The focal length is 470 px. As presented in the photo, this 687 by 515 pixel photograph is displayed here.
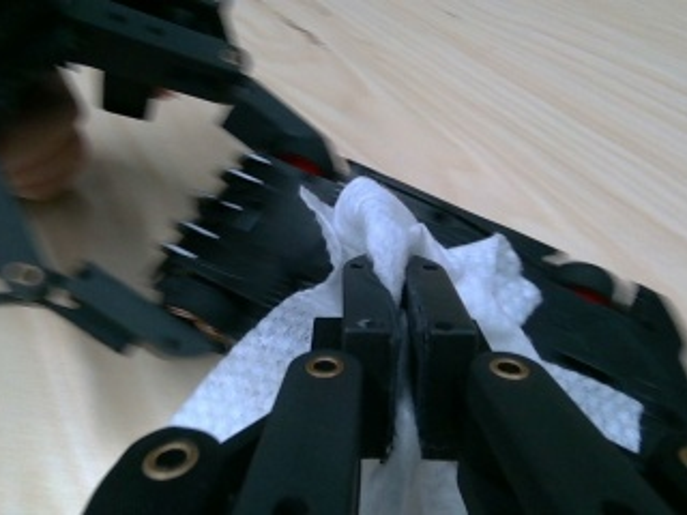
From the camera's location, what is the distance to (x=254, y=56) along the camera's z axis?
0.270 metres

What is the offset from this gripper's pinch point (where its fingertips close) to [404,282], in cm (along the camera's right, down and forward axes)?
(0.3, -0.2, -1.9)

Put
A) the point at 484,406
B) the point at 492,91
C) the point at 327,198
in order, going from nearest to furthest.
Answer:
the point at 484,406 → the point at 327,198 → the point at 492,91

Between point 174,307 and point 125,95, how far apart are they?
3.30 inches

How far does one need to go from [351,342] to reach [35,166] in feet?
0.472

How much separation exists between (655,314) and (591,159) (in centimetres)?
11.4

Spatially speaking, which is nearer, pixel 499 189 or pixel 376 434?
pixel 376 434

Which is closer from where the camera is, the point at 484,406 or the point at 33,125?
the point at 484,406

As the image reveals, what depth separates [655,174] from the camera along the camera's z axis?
7.34 inches

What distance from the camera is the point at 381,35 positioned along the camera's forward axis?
274 millimetres

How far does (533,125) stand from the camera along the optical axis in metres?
0.211

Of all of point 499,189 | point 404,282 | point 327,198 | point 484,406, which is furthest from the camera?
point 499,189

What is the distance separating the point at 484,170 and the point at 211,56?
11.7 centimetres

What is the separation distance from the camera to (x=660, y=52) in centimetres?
24.0

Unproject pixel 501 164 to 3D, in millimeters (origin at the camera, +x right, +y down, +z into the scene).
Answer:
(67, -40, 198)

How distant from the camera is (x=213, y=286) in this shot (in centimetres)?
11.7

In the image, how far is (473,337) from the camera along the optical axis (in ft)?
0.235

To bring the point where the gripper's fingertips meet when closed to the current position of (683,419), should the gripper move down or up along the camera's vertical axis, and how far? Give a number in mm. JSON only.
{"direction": "down", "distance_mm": 24}

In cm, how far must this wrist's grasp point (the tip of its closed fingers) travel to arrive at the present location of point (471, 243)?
2.4

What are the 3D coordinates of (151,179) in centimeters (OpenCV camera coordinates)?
(-8.6, -3.5, 20.9)

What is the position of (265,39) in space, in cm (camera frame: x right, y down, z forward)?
(-4.7, -13.2, 28.1)

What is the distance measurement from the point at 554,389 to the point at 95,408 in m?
0.137

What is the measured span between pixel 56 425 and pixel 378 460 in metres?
0.114

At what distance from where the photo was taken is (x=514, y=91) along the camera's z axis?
0.229m

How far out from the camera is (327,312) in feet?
0.319

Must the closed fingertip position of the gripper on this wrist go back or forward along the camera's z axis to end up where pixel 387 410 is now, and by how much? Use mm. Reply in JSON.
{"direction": "back", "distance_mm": 36}

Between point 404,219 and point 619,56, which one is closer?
point 404,219
